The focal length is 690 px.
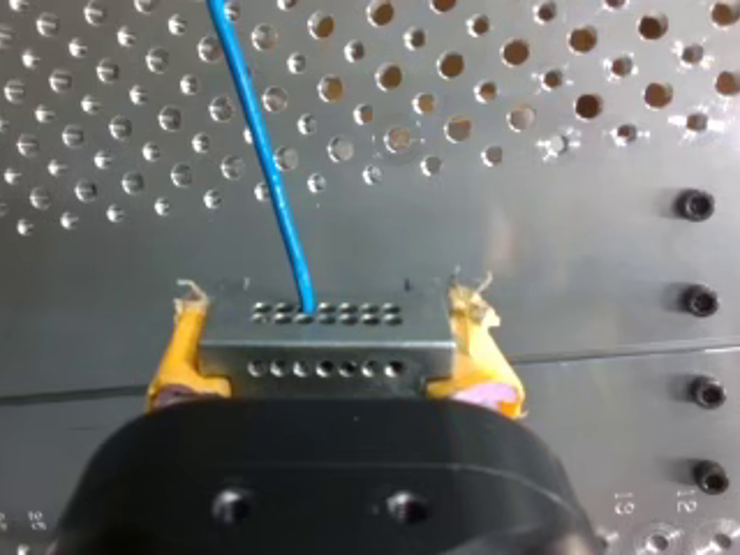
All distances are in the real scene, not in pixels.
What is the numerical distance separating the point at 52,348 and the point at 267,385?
19.3 centimetres

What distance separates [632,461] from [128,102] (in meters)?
0.218

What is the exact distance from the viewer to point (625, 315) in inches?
9.23

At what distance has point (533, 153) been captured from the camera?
0.229 metres

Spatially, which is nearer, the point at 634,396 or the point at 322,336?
the point at 322,336

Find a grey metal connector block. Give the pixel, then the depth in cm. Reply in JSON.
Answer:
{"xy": [322, 348], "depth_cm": 11.5}

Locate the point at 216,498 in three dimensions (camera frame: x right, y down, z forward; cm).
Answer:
(-1.7, 2.4, 7.5)

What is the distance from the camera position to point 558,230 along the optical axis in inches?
9.15

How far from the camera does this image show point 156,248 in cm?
25.8

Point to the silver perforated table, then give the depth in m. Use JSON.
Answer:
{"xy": [10, 139], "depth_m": 0.259}

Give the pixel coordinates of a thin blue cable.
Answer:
[269, 174]

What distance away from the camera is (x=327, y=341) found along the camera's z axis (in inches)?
4.56

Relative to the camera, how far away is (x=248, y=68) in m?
0.238

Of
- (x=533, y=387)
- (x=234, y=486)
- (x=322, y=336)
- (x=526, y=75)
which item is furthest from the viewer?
(x=533, y=387)

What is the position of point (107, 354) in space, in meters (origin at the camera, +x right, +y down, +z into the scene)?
(-0.105, 0.031, 0.271)

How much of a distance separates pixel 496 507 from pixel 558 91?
0.577 feet

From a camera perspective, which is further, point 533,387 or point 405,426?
point 533,387

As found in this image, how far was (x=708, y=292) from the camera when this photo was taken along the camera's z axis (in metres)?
0.226

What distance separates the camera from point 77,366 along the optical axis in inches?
10.83

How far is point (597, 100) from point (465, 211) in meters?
0.052
